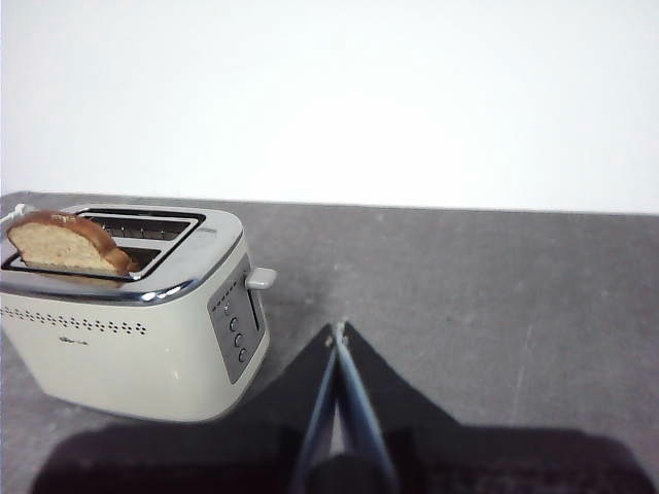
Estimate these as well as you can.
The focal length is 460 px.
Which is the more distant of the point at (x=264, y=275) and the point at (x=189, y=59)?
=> the point at (x=189, y=59)
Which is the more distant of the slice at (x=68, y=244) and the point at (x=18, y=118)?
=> the point at (x=18, y=118)
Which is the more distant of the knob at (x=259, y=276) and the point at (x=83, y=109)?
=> the point at (x=83, y=109)
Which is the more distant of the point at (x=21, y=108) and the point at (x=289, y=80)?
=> the point at (x=21, y=108)
